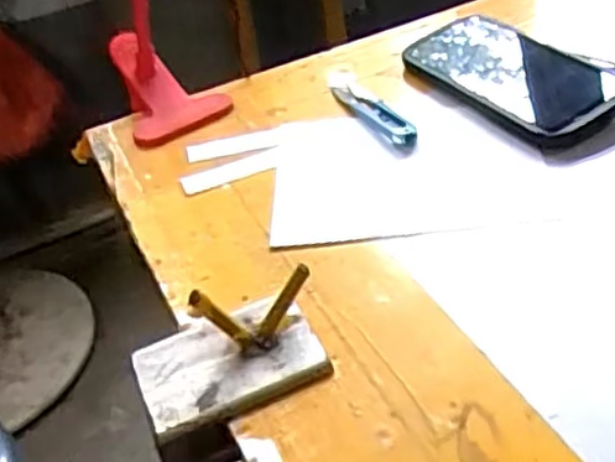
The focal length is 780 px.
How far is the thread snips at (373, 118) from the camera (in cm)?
53.9
